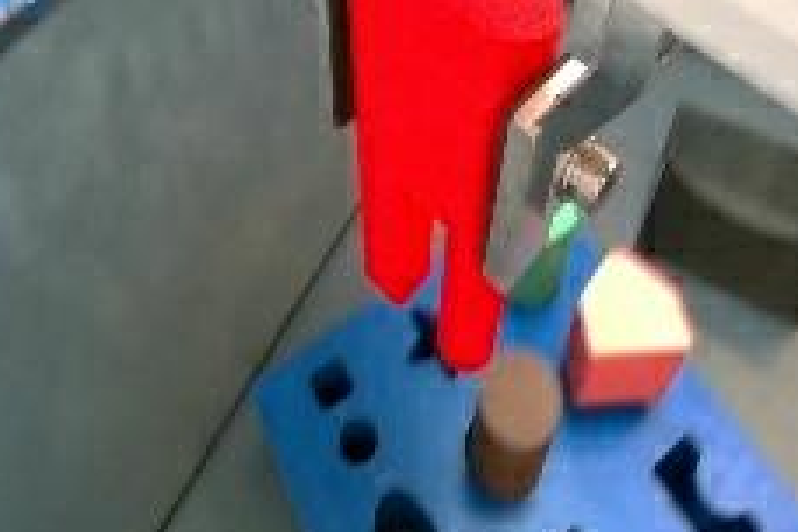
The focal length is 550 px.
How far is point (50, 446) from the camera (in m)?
0.302
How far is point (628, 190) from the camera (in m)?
0.460
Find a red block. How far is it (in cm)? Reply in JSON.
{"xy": [446, 26], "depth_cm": 11.3}
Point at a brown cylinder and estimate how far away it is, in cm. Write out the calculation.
Location: (519, 404)
Edge pixels: (477, 416), (552, 435)
Span in the image = √((552 − 477)² + (435 − 416)²) = 77 px
Physical span ≈ 3.5 cm
Distance from the camera = focal length × physical span ÷ span in the image = 550 × 3.5 ÷ 77 = 25.0 cm
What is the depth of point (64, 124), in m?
0.320
